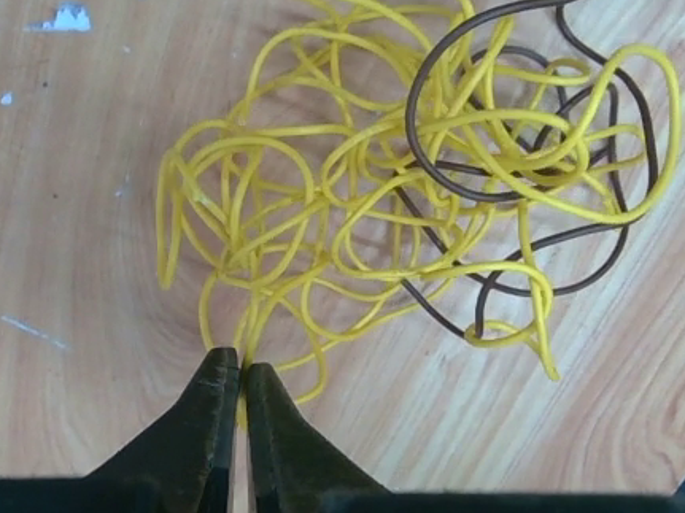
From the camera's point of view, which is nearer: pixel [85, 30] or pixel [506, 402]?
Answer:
pixel [85, 30]
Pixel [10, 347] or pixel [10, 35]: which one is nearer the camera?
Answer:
pixel [10, 35]
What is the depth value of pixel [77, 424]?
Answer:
8.4 in
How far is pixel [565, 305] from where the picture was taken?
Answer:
8.4 in
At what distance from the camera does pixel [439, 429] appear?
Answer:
8.8 in
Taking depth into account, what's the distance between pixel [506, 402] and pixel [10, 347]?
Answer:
6.2 in
